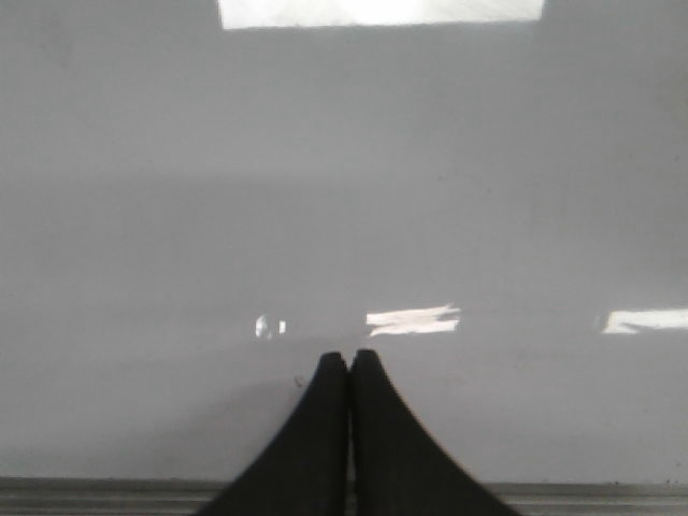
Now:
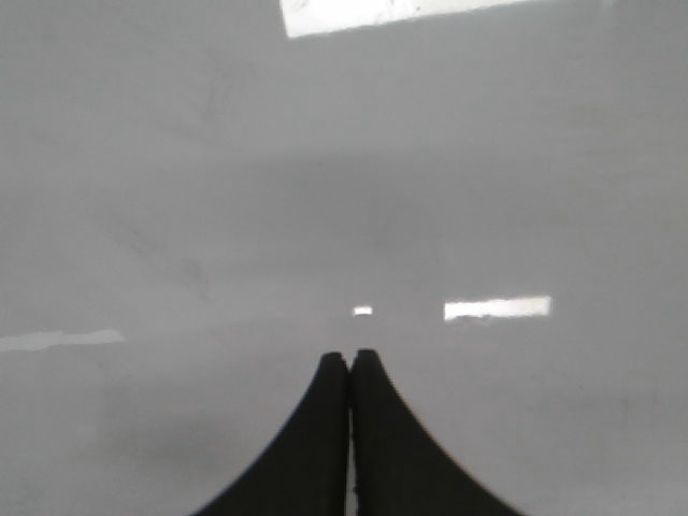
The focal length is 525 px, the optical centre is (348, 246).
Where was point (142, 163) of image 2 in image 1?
out of view
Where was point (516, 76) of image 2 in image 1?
out of view
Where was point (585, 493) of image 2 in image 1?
[487, 315]
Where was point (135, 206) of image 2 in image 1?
out of view
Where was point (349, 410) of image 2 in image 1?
on the gripper
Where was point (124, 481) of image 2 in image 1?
out of view
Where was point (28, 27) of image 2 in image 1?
out of view
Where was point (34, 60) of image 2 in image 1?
out of view
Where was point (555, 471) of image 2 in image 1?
[457, 290]
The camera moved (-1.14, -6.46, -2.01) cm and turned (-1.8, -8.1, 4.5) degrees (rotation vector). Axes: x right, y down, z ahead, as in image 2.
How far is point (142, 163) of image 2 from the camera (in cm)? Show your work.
Same point in image 1: out of view, so can't triangulate
Depth by eye ≈ 18.0 cm
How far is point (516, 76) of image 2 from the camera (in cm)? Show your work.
Same point in image 1: out of view, so can't triangulate
Depth by eye ≈ 16.5 cm
